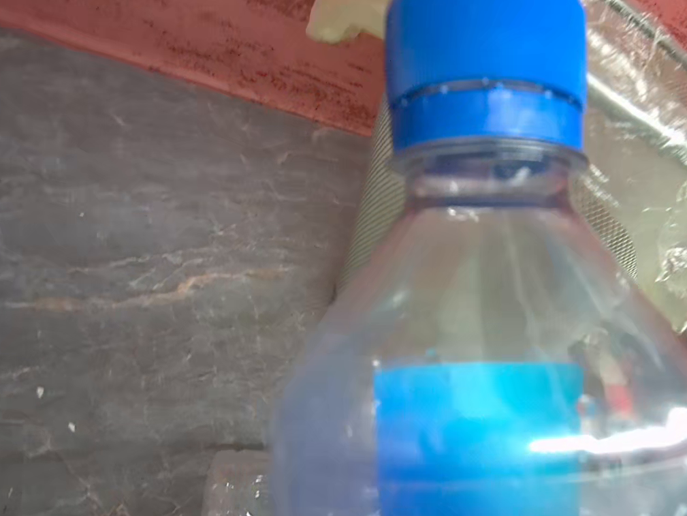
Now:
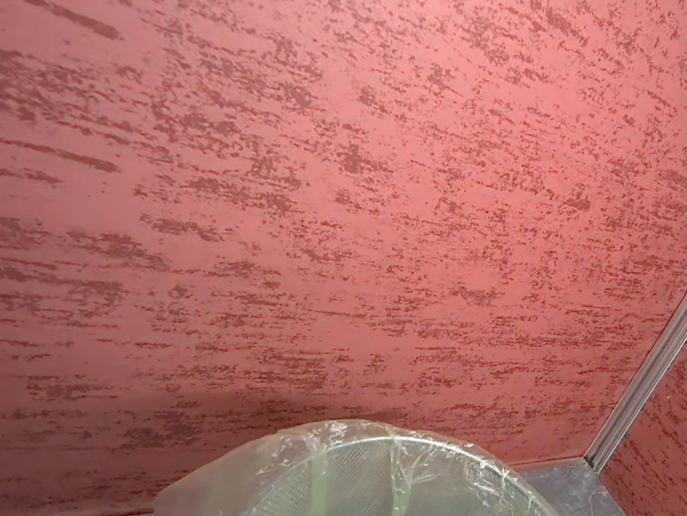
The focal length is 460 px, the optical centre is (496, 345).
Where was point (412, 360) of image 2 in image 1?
out of view
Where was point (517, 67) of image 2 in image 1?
out of view
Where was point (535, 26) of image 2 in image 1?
out of view
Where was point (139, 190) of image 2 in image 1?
out of view
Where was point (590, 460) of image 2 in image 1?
hidden
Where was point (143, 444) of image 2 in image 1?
[275, 5]
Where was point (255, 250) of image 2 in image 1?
out of view
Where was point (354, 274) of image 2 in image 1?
out of view
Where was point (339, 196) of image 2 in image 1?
out of view
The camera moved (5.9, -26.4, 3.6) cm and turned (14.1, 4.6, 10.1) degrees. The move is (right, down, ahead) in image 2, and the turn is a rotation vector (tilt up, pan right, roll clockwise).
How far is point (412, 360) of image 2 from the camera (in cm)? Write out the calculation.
Same point in image 1: out of view, so can't triangulate
Depth ≈ 60.2 cm
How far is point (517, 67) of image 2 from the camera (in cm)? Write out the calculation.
Same point in image 1: out of view, so can't triangulate
Depth ≈ 44.1 cm
